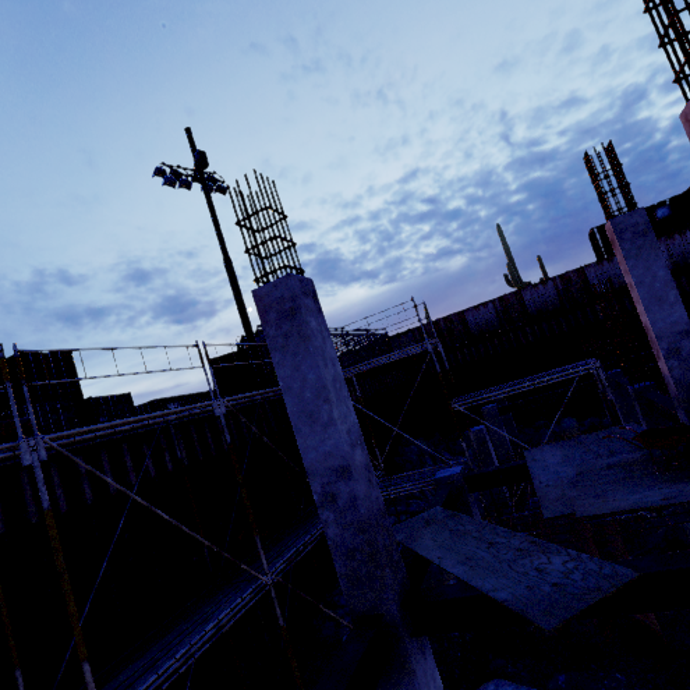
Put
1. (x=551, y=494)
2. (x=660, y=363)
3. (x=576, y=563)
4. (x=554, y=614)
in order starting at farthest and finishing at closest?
(x=660, y=363), (x=551, y=494), (x=576, y=563), (x=554, y=614)

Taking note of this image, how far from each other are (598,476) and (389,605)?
401 centimetres

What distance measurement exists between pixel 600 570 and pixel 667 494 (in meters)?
1.84

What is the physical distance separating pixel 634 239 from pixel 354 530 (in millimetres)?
7481

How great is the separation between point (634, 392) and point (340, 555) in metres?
11.2

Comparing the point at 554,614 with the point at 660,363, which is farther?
the point at 660,363

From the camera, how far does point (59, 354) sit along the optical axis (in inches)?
826

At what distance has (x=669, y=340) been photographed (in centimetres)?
812

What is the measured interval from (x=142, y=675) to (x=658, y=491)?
26.7 ft

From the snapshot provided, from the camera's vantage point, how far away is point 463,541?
630cm

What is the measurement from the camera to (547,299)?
95.1 ft

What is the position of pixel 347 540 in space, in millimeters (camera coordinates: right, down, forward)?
(43, 2324, 5296)

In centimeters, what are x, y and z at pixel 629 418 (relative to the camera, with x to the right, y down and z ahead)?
(1104, 288, 1693)

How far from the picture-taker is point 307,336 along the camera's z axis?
5451 mm

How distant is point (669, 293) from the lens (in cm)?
810

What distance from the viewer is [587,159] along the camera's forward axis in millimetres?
8774

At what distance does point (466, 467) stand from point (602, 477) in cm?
677

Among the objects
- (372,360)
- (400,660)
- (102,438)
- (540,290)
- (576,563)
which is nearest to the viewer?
(576,563)

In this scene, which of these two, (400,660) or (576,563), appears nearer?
(576,563)

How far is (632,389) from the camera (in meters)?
12.6

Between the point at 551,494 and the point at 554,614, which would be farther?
the point at 551,494

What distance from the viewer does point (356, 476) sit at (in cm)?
529

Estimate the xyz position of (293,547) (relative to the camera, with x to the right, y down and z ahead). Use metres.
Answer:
(-1.26, 5.03, 11.12)
